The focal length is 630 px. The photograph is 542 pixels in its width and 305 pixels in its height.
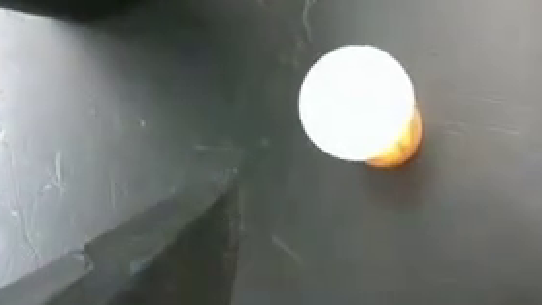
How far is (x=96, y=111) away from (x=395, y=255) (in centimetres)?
18.4

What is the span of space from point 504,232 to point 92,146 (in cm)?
22.3

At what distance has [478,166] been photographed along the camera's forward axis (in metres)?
0.295

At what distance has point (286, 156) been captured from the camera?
327 mm

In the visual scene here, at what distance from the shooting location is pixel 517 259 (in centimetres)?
28.2

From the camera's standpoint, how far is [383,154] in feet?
0.880

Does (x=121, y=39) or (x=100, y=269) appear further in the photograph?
(x=121, y=39)

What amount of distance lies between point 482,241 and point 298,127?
108 millimetres

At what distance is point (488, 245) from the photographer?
28.8 cm

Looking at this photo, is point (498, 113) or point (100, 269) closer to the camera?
point (100, 269)

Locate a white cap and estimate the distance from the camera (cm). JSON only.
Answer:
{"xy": [362, 105], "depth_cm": 25.0}

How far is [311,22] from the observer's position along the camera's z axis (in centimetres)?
33.5

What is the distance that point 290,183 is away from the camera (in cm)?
32.4

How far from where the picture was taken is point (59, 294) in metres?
0.069

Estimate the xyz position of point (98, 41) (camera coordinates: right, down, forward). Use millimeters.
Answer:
(-97, -64, 373)

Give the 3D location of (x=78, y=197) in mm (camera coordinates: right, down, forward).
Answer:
(-101, 23, 362)

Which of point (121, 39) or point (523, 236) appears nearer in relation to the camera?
point (523, 236)

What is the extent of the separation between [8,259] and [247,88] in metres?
0.158
